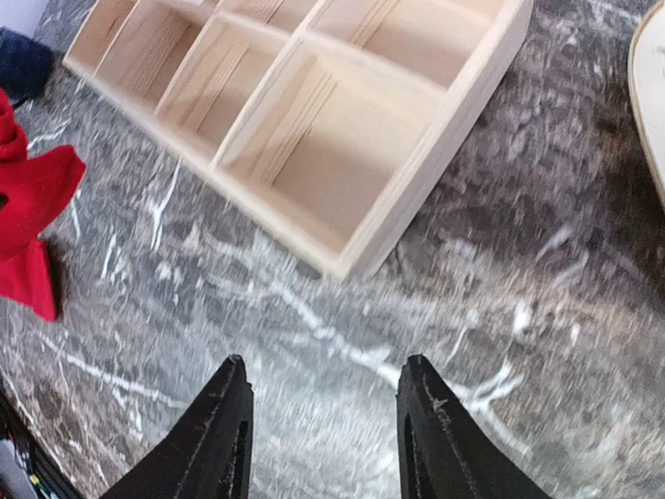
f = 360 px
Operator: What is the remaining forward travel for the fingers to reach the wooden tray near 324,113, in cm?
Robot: 14.9 centimeters forward.
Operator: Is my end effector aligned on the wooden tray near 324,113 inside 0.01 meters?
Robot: No.
